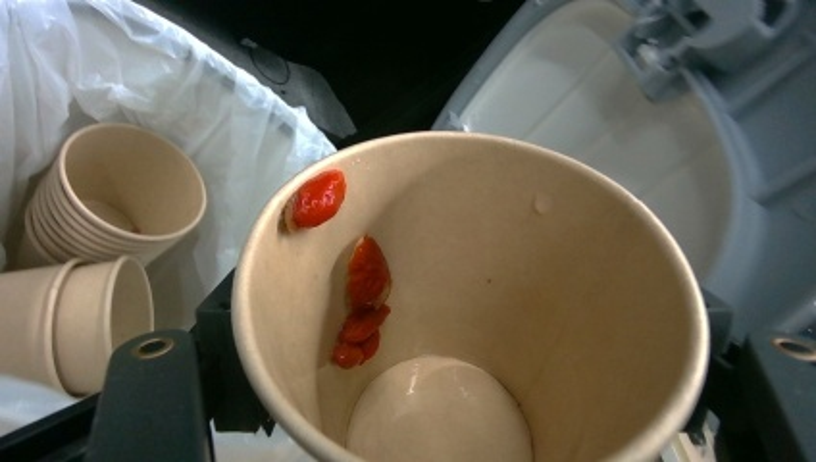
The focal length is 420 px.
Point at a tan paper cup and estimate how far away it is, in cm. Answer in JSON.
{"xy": [520, 341], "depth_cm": 13.0}
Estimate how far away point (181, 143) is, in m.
0.27
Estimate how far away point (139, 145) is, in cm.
25.7
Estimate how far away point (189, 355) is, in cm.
6.3
